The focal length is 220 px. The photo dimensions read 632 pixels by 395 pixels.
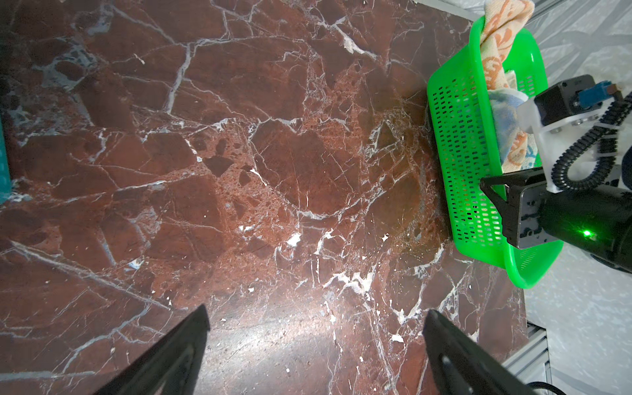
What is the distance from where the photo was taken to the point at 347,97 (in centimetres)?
34.4

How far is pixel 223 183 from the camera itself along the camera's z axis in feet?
0.877

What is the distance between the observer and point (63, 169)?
210 mm

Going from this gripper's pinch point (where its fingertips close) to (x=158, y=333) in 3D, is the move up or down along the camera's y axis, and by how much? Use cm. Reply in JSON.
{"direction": "down", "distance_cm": 8.5}

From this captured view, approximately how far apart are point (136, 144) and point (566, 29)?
0.826 m

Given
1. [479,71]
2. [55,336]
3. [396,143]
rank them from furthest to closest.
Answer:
[396,143], [479,71], [55,336]

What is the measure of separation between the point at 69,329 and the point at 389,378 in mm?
413

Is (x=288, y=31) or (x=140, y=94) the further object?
(x=288, y=31)

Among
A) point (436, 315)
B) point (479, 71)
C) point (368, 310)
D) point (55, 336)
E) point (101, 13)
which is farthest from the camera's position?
point (368, 310)

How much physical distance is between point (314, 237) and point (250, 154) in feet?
0.445

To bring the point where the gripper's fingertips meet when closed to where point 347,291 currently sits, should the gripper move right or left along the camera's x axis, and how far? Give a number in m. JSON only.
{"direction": "right", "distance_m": 0.050}

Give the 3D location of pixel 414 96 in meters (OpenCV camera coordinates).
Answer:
(0.182, -0.170, 0.405)

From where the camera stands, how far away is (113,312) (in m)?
0.221

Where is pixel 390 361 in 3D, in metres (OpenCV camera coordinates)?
(0.123, 0.251, 0.361)

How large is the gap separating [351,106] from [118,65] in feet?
0.935

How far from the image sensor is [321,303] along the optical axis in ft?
1.031

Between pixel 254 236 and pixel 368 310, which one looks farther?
pixel 368 310

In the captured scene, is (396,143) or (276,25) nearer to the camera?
(276,25)

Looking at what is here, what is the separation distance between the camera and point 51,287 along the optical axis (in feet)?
0.669

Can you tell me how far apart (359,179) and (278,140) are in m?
0.137

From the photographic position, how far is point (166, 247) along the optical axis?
24.2cm

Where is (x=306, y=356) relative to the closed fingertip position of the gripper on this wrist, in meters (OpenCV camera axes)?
(-0.010, 0.153, 0.209)

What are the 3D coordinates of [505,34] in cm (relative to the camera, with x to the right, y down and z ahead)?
(25.5, -20.4, 29.7)

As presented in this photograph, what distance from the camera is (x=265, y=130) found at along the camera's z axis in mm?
290

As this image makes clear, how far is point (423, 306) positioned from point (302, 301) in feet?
0.766

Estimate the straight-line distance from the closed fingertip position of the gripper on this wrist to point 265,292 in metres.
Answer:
0.209

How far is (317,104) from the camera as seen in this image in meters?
0.323
